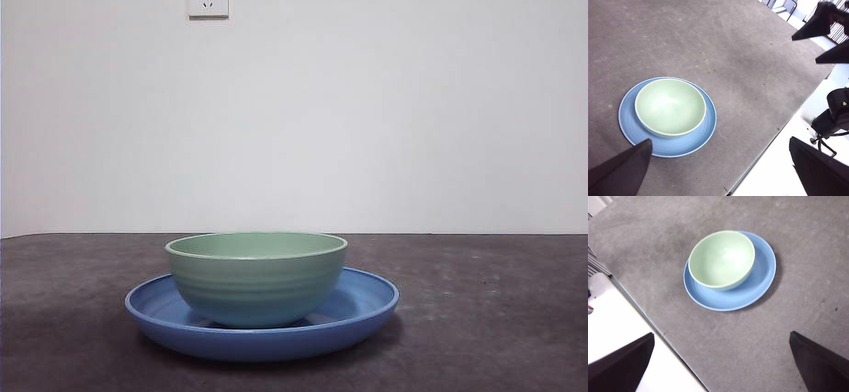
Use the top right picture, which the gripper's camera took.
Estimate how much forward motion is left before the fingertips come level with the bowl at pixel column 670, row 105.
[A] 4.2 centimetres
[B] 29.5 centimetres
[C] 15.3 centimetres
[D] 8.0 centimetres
[B]
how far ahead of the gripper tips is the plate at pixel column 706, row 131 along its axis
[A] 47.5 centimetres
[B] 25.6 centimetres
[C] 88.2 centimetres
[B]
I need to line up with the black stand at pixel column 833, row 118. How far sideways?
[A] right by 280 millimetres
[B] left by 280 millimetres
[A]
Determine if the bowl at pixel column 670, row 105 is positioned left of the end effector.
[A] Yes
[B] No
[A]
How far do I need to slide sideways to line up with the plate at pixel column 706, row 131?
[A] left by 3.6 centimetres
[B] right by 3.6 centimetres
[A]
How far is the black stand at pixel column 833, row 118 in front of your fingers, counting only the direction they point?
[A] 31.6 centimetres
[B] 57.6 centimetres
[A]
